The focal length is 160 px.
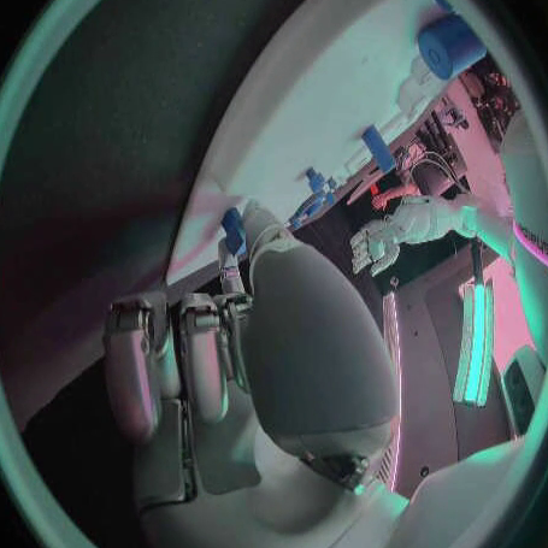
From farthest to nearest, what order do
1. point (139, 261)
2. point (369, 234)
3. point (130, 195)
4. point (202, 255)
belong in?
point (369, 234), point (202, 255), point (139, 261), point (130, 195)

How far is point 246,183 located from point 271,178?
20 millimetres

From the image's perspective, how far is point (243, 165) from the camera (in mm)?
61

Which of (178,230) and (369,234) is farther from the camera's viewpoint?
(369,234)

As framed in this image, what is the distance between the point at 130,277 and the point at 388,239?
0.543 meters

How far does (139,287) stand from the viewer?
0.350 feet

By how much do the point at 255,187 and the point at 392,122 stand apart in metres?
0.234

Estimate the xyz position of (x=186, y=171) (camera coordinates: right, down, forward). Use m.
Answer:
(-0.041, -0.039, 0.064)

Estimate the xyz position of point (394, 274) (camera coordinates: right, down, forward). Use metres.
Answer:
(2.208, -0.010, 2.499)

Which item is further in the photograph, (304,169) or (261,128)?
(304,169)

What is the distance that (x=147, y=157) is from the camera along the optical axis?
4.3cm

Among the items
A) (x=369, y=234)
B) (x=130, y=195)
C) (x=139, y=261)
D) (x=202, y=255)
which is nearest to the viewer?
(x=130, y=195)

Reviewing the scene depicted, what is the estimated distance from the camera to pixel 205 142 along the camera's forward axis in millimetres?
59

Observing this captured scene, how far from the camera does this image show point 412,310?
198.0 centimetres

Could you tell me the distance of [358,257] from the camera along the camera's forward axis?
0.454m

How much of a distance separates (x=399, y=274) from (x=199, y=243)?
130.80 inches

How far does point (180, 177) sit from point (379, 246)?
19.72 inches

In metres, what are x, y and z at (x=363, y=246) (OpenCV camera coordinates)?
(0.269, -0.068, 0.446)

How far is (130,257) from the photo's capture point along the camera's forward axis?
75 millimetres

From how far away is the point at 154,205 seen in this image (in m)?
0.064

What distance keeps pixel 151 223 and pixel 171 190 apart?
0.020 metres

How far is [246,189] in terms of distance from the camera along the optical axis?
79 mm

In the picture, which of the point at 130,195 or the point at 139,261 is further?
the point at 139,261
